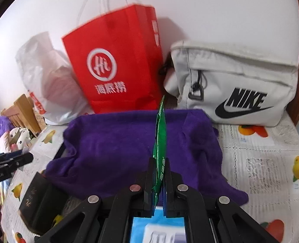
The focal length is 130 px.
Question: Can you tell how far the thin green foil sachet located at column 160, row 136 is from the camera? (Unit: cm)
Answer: approx. 11.7 cm

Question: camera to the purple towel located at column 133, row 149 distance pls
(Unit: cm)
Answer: approx. 27.4 cm

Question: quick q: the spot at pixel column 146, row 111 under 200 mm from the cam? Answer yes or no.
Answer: no

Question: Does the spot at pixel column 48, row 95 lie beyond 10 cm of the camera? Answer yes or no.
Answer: yes

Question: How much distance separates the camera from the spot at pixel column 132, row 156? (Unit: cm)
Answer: approx. 26.2 cm

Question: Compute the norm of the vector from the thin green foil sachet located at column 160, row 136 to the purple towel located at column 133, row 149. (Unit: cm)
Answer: approx. 16.8 cm

